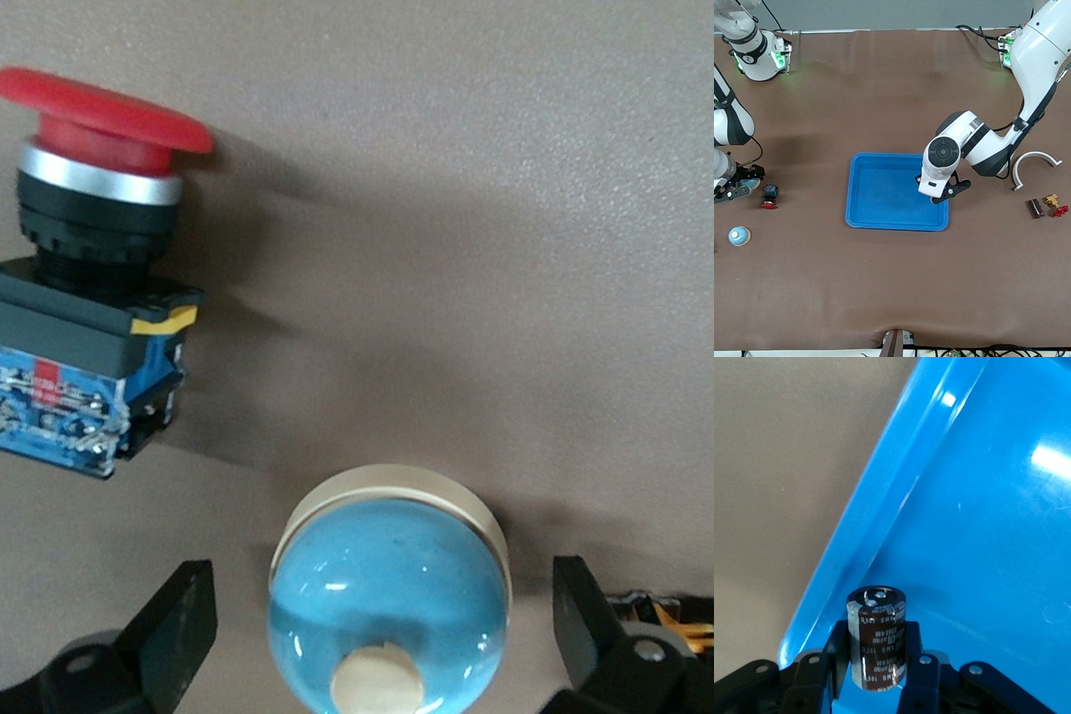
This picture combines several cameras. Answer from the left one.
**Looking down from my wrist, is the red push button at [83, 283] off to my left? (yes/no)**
Yes.

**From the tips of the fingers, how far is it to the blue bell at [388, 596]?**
Approximately 41 millimeters.

